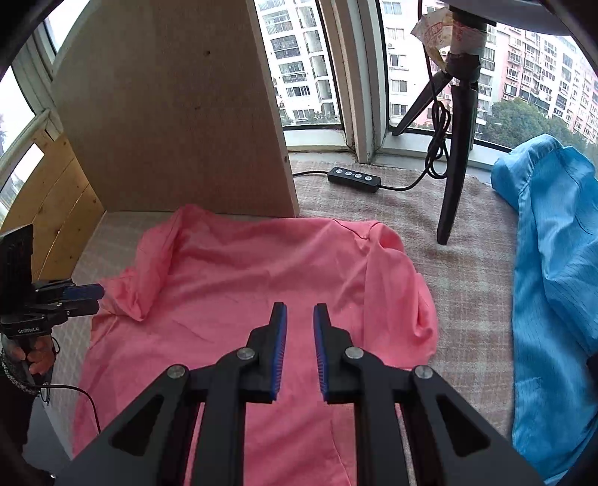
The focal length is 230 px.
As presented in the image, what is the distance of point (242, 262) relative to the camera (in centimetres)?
24.9

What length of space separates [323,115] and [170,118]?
224mm

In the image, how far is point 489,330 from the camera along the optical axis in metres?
0.154

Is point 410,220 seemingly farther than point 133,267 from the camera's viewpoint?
No

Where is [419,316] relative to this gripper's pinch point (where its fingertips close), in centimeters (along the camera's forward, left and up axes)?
(4.0, -9.9, -1.9)

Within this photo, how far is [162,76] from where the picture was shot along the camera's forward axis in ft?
0.534

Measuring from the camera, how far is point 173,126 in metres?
0.215

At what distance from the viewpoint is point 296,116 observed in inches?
13.01

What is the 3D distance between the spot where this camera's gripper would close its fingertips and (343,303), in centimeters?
8.2

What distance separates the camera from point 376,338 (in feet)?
0.558

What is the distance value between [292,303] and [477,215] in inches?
9.58

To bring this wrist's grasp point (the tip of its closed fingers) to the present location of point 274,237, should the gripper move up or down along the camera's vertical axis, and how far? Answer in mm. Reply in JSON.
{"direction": "up", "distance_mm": 49}

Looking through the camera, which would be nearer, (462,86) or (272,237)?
(462,86)

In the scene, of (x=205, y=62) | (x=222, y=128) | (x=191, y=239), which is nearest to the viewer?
(x=205, y=62)

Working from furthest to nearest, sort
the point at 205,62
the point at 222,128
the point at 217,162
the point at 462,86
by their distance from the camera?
the point at 217,162, the point at 222,128, the point at 205,62, the point at 462,86

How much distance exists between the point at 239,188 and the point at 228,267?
0.094 metres

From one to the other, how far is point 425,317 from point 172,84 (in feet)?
1.103

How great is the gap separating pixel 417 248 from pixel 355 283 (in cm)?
7.9

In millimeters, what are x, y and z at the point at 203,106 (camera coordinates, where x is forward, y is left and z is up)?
(187, 99, 147)

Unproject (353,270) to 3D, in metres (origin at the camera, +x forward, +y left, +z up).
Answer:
(0.212, -0.050, -0.020)

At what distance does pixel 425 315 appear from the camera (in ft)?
0.544

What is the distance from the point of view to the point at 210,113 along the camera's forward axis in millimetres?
193

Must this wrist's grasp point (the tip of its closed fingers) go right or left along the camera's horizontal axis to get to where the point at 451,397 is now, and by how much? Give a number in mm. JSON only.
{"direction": "right", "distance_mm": 47}

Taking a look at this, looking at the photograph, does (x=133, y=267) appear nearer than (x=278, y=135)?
No

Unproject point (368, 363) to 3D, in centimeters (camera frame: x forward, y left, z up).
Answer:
(7.1, -2.4, -4.0)

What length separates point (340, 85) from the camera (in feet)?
0.723

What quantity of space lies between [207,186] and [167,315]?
0.560 ft
